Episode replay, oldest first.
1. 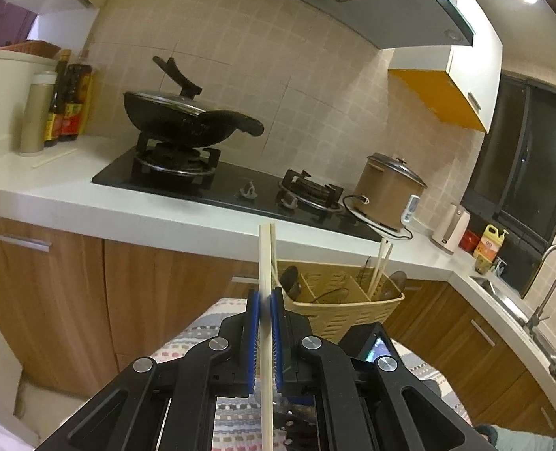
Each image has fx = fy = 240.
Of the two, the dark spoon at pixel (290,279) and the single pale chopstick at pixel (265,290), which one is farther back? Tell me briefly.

The dark spoon is the farther one.

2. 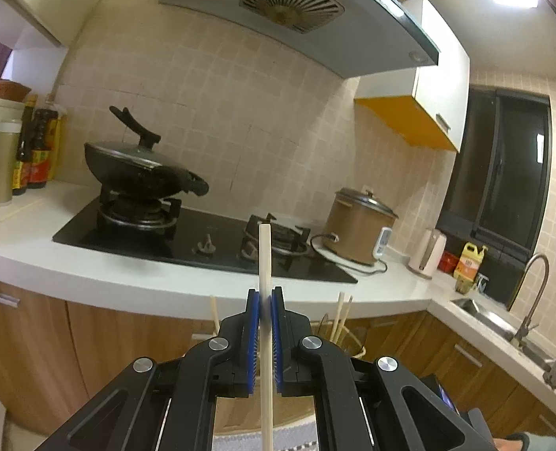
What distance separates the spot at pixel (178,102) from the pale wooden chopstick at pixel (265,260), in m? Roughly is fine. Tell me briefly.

Around 0.83 m, point to point.

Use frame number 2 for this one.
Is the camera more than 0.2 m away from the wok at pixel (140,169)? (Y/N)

Y.

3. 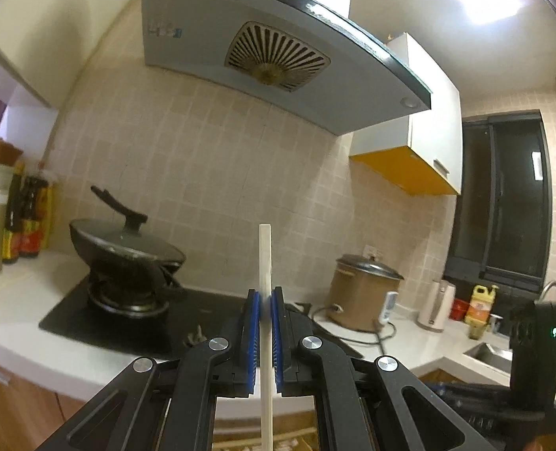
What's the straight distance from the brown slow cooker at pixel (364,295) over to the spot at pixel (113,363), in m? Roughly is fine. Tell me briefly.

Just about 0.74 m.

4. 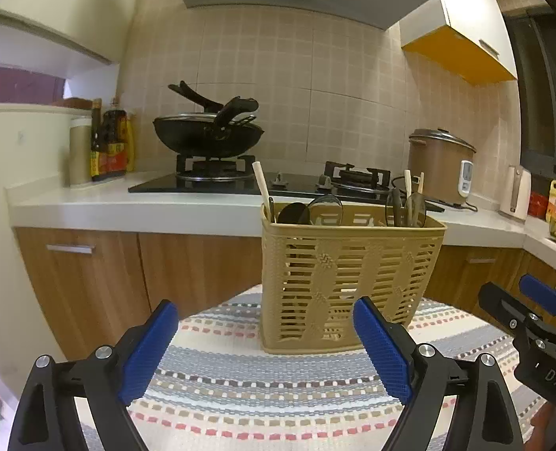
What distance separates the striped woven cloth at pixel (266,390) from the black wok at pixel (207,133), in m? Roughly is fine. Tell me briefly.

Somewhere around 0.50 m.

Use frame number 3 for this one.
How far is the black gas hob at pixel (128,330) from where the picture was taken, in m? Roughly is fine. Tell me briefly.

I'd estimate 0.37 m.

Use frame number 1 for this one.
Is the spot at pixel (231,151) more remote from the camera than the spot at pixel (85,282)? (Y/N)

Y.

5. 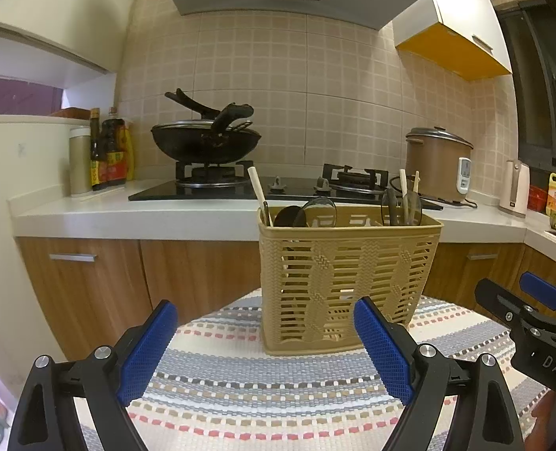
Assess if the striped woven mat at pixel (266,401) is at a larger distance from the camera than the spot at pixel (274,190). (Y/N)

N.

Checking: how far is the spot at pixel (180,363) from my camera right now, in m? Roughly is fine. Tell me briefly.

Somewhere near 0.21 m.

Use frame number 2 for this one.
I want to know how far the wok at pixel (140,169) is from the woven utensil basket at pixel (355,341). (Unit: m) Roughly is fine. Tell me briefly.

The distance is about 0.47 m.

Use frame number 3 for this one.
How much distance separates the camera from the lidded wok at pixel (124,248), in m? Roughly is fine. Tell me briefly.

0.38 m from the camera.

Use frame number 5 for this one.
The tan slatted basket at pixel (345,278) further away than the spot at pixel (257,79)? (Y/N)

N.

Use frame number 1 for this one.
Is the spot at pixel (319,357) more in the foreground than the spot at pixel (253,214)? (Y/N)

Y.

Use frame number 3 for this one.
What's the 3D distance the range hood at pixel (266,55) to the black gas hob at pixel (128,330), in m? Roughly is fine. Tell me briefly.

It's about 0.80 m.

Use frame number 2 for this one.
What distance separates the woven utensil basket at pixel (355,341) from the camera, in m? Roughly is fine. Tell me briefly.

It's about 0.29 m away.

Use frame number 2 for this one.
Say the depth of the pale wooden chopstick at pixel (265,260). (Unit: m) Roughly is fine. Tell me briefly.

Roughly 0.13 m.

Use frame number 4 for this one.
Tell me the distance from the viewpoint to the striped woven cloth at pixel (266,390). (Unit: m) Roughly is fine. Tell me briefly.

Maybe 0.18 m.

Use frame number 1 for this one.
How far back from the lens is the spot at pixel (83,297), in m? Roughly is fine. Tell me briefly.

0.34 m.

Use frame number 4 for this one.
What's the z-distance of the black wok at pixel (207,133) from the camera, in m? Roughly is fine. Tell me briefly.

Somewhere near 0.50 m.

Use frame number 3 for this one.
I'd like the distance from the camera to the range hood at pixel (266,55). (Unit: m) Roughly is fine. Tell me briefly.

It's 0.61 m away.

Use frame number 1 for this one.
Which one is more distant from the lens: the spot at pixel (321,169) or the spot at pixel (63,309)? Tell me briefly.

The spot at pixel (321,169), I'd say.

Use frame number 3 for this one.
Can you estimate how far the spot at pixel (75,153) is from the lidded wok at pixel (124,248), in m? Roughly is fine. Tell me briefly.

Straight line: 0.58 m.

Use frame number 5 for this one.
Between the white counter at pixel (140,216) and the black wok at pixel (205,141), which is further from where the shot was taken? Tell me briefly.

My answer is the black wok.

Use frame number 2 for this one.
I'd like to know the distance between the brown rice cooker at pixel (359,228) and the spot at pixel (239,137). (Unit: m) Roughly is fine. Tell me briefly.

Approximately 0.56 m.

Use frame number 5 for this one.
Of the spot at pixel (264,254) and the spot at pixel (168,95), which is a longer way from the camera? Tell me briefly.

I think the spot at pixel (168,95).

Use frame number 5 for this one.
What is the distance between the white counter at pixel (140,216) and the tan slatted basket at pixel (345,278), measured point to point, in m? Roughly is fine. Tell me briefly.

Around 0.33 m, point to point.

